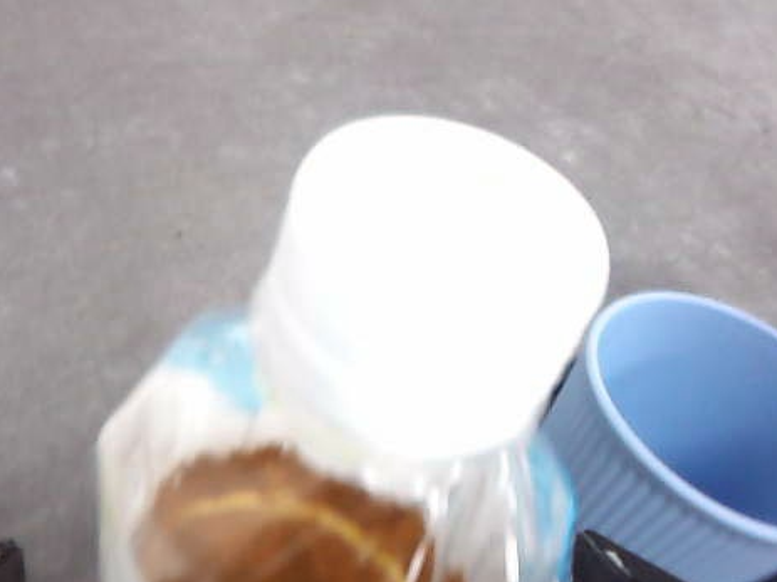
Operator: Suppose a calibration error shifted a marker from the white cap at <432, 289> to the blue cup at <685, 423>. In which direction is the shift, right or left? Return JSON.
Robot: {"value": "right"}
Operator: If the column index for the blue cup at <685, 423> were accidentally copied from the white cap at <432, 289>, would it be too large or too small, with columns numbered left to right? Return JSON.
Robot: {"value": "too small"}
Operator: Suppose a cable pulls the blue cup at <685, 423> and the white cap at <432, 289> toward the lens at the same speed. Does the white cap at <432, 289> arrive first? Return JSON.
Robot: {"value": "yes"}
